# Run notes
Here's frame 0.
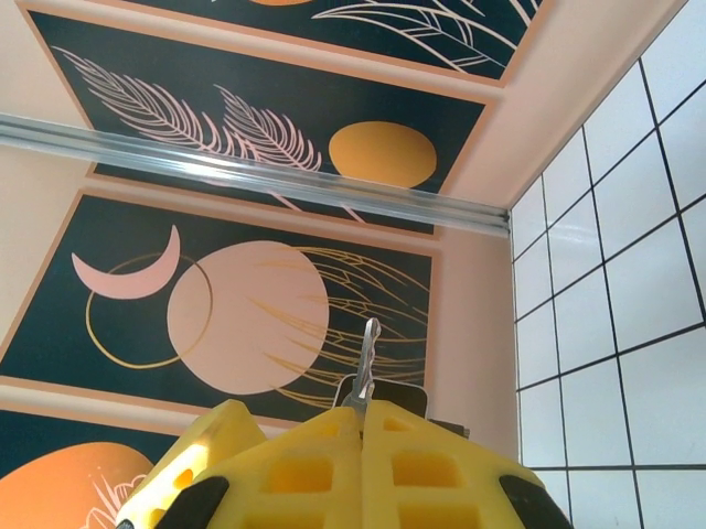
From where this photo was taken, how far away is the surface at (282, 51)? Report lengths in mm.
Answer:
553
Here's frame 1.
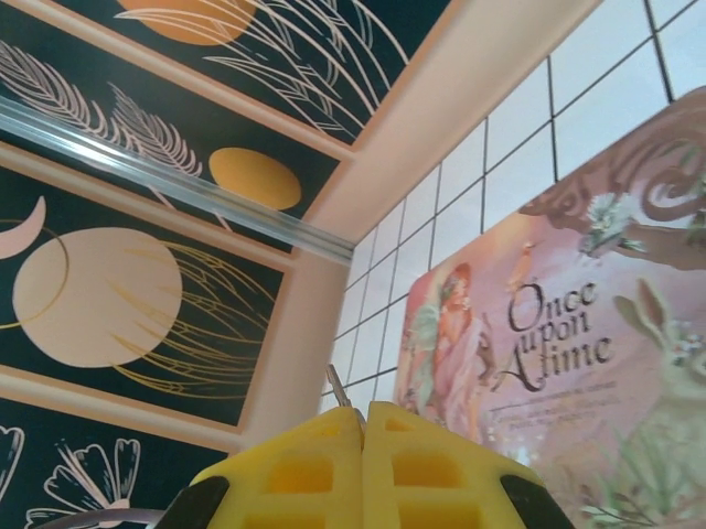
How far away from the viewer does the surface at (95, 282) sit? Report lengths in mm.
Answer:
732
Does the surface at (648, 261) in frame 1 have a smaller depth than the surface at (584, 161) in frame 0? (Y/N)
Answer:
Y.
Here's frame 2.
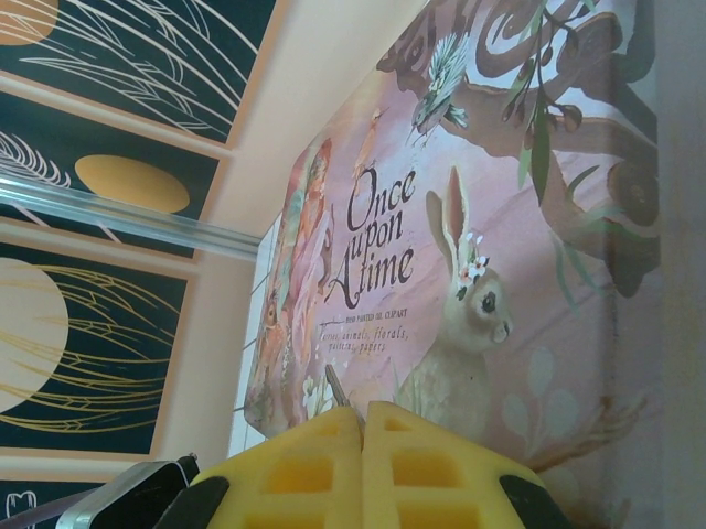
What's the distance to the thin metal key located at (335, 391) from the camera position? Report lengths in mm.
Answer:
160
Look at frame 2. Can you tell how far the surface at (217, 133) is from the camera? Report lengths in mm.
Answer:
599
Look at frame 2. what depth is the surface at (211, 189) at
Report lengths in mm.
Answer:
723
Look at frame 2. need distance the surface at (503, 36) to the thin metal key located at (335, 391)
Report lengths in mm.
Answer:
124
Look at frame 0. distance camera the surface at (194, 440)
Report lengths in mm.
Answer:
104
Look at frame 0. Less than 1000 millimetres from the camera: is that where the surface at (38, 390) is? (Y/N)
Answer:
Y.
